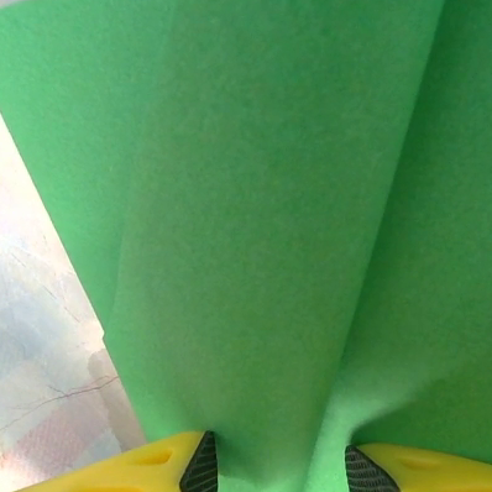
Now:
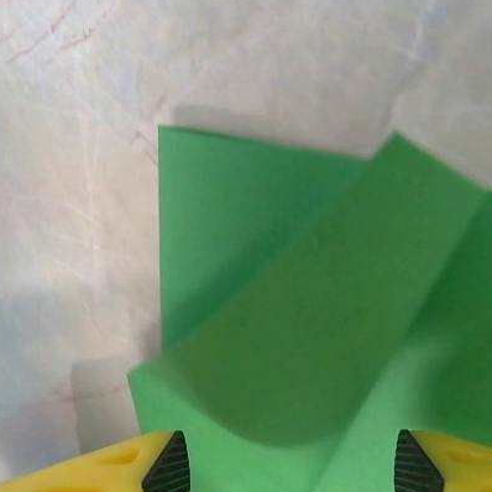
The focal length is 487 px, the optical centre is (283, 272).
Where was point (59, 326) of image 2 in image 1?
[34, 317]
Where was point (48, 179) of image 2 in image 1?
out of view
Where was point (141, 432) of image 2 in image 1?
[147, 425]
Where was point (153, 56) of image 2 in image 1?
out of view
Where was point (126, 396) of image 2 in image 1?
[122, 387]
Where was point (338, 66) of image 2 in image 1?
out of view
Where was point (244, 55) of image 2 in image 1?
out of view
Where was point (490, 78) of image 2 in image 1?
out of view
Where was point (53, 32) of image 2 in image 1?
out of view
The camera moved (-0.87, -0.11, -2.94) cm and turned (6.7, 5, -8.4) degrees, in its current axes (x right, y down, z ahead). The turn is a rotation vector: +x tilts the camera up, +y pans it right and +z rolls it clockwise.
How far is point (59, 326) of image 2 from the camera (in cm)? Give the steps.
Match in image 1: (34, 317)
Lens distortion: small
Without the rotation = (34, 317) rotated by (-6.7, -5, 8.4) degrees = (-35, 336)
Disparity in x = -35 − 59 = -94 px
Pixels from centre = -35 − 283 = -318 px
Depth = (focal length × move right − pixels from centre × move ahead) / disparity = (487 × (-0.87) − (-318) × (-2.94)) / (-94) = (-423.69 − 934.92) / (-94) = -1358.61 / (-94) = 14.5 cm
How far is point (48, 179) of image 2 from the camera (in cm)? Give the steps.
Match in image 1: out of view, so can't triangulate
Estimated depth ≈ 12.6 cm
